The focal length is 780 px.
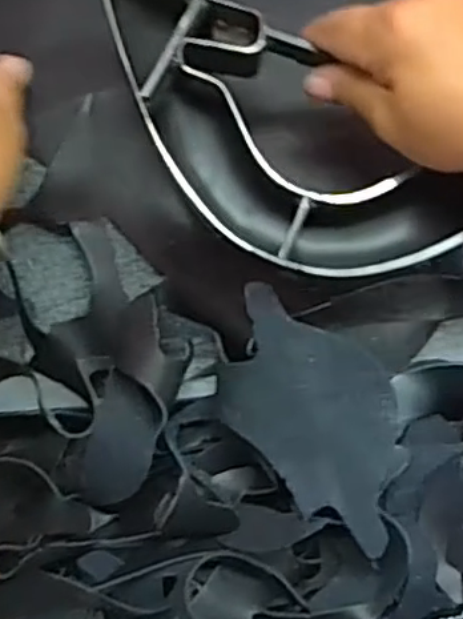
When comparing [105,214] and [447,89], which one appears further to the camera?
[105,214]

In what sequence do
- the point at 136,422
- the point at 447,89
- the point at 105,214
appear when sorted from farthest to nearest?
1. the point at 105,214
2. the point at 136,422
3. the point at 447,89

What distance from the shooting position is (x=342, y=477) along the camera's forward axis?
409 millimetres

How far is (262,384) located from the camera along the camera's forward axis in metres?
0.411

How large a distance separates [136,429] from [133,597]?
0.088 meters

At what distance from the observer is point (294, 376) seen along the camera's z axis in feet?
1.356

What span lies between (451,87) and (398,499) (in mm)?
231

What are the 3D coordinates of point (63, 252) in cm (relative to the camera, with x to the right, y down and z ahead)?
(-9.3, -3.1, 45.2)

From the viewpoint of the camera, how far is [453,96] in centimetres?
33.9

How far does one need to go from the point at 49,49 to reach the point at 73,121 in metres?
0.041

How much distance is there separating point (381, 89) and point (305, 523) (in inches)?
8.54

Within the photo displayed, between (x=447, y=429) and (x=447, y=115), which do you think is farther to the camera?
(x=447, y=429)

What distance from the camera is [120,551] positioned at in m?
0.408

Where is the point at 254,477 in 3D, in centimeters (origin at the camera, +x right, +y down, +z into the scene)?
(1.3, 9.5, 43.5)

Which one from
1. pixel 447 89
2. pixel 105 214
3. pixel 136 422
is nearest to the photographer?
pixel 447 89

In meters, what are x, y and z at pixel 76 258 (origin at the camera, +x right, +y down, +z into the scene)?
(-0.085, -0.027, 0.451)

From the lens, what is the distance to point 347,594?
41.6 cm

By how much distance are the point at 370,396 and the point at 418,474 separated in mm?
64

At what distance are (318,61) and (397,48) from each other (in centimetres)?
6.2

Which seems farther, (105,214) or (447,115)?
(105,214)

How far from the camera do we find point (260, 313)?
40.8cm

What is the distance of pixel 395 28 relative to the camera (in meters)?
0.343

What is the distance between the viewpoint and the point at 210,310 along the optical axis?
0.437m
